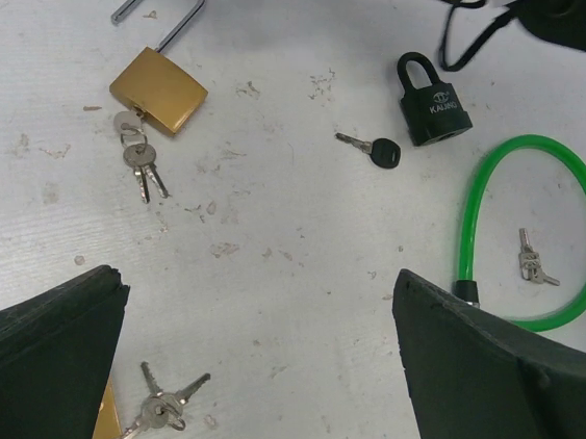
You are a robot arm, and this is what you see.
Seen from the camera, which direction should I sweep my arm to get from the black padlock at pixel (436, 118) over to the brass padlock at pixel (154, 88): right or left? Left
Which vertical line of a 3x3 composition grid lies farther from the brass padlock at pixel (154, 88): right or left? Right
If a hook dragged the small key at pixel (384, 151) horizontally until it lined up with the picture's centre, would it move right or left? Left
